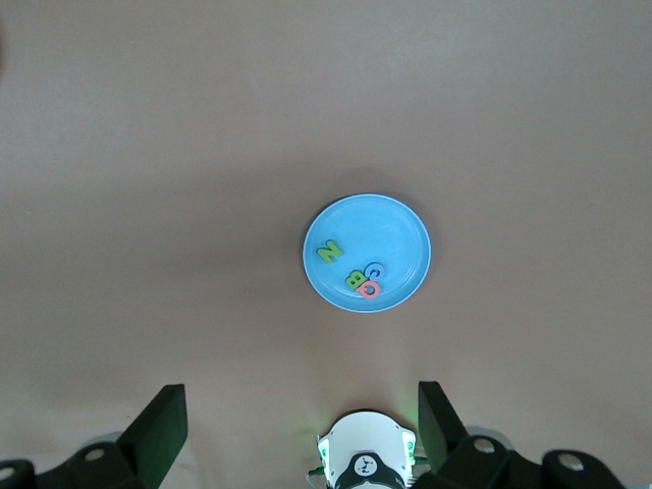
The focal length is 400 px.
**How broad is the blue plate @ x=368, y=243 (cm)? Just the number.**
19.7

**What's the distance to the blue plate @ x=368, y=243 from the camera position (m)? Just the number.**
0.631

